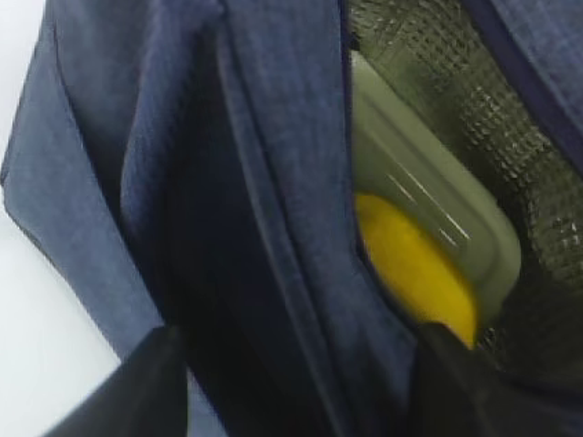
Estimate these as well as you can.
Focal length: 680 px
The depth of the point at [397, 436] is 111 millimeters.
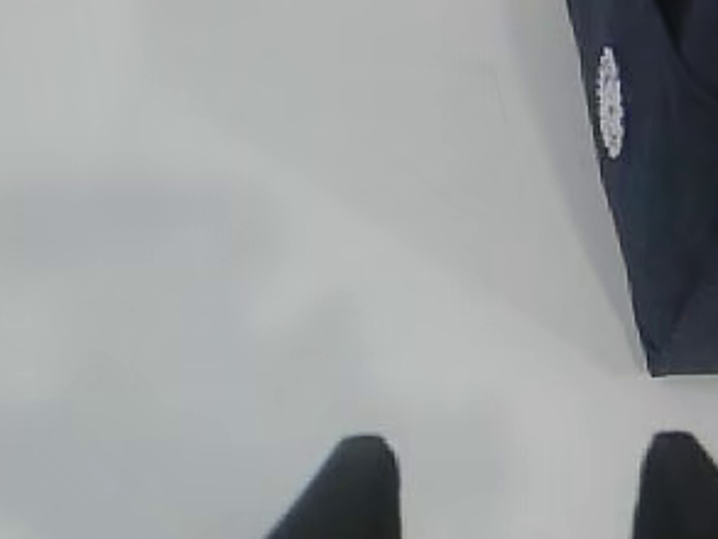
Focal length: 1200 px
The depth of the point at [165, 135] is 446 millimeters.
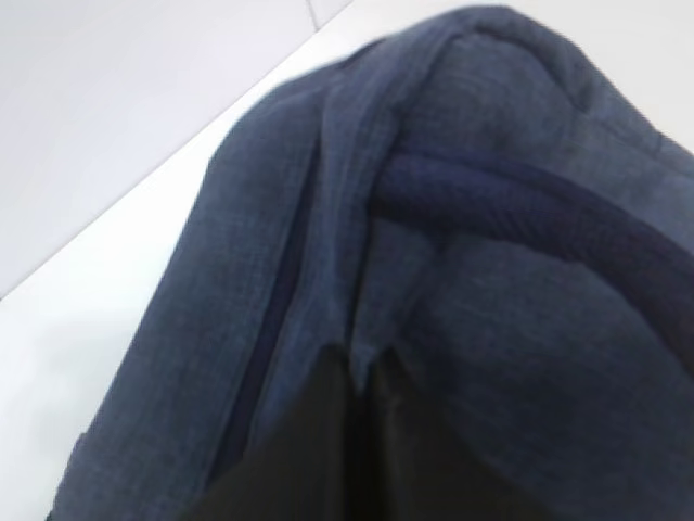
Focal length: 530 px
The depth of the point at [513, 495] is 66 millimeters.
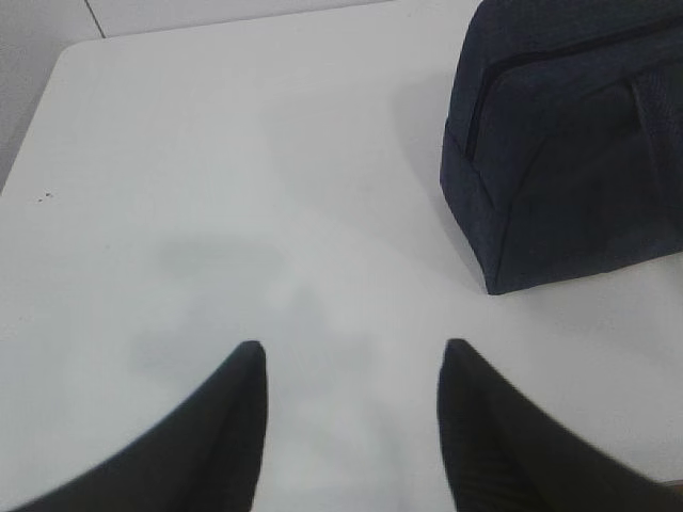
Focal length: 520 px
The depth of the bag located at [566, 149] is 231 millimeters.
